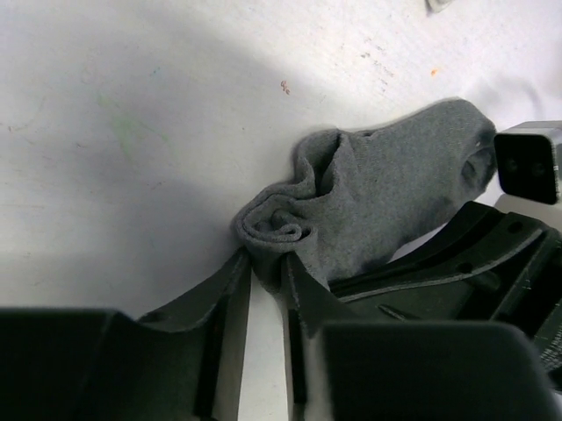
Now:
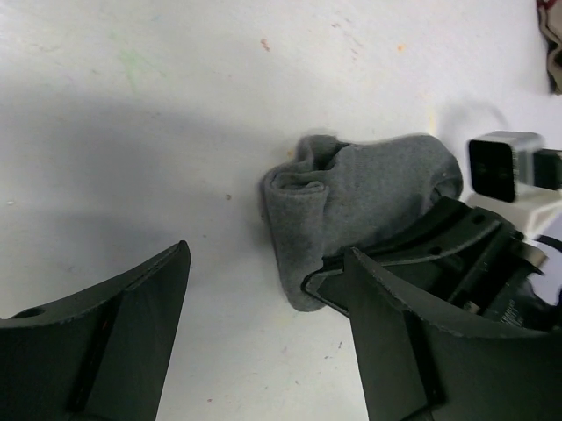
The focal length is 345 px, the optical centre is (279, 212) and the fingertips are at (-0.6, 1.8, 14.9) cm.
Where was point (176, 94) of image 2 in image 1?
[180, 158]
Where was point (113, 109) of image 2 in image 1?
[105, 186]
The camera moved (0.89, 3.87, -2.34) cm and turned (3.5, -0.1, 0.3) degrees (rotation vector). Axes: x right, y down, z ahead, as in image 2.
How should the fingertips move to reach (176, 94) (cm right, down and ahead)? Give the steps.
Match in image 1: (180, 158)
Lens distortion: small
Without the rotation = (180, 158) rotated by (-3.5, 0.1, -0.3) degrees = (181, 180)
Parallax in y = 180 − 94 = 86 px
Pixels from centre = 180 − 212 = -32 px
Depth = (focal length × move down − pixels from centre × move ahead) / parallax = (345 × 3.87 − (-32) × (-2.34)) / 86 = (1335.15 − 74.88) / 86 = 1260.27 / 86 = 14.7 cm
Right of the camera = (x − centre x) × depth / focal length = (176 − 279) × 14.7 / 345 = -4.4 cm
Down from the camera = (y − centre y) × depth / focal length = (94 − 212) × 14.7 / 345 = -5.0 cm
From the fingertips = (right, down, depth) − fingertips = (-4.4, -5.0, 14.7) − (-0.6, 1.8, 14.9) = (-3.8, -6.8, -0.2) cm
Would the fingertips close on that exact spot? no
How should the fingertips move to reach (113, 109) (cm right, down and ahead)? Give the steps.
Match in image 1: (105, 186)
Lens distortion: small
Without the rotation = (105, 186) rotated by (-3.5, 0.1, -0.3) degrees = (106, 208)
Parallax in y = 208 − 109 = 99 px
Pixels from centre = 208 − 212 = -4 px
Depth = (focal length × move down − pixels from centre × move ahead) / parallax = (345 × 3.87 − (-4) × (-2.34)) / 99 = (1335.15 − 9.36) / 99 = 1325.79 / 99 = 13.4 cm
Right of the camera = (x − centre x) × depth / focal length = (113 − 279) × 13.4 / 345 = -6.4 cm
Down from the camera = (y − centre y) × depth / focal length = (109 − 212) × 13.4 / 345 = -4.0 cm
From the fingertips = (right, down, depth) − fingertips = (-6.4, -4.0, 13.4) − (-0.6, 1.8, 14.9) = (-5.8, -5.8, -1.5) cm
Would the fingertips close on that exact spot? no
